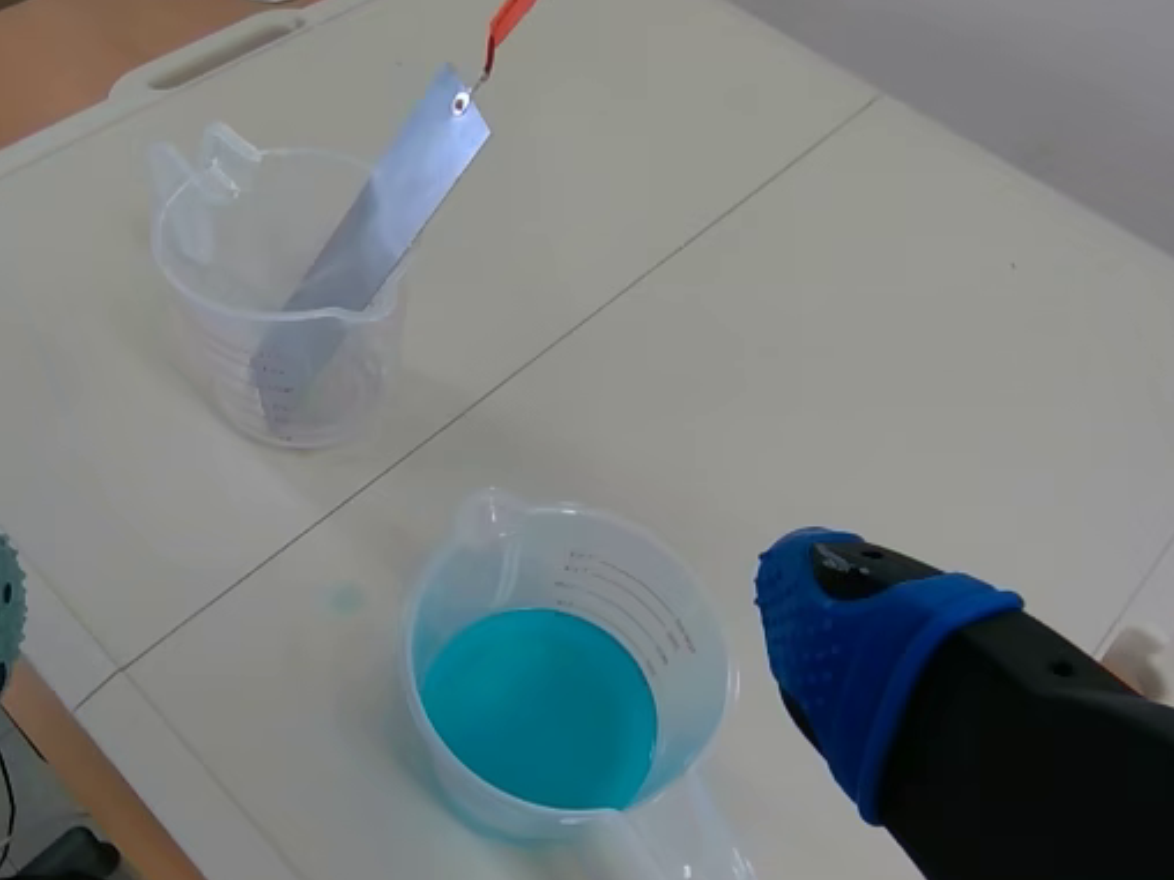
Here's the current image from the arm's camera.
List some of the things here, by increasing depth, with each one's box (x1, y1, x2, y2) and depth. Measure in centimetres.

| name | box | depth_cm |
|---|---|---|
| metal strip | [252, 65, 490, 437] | 30.6 |
| clear plastic measuring cup | [148, 122, 404, 448] | 35.6 |

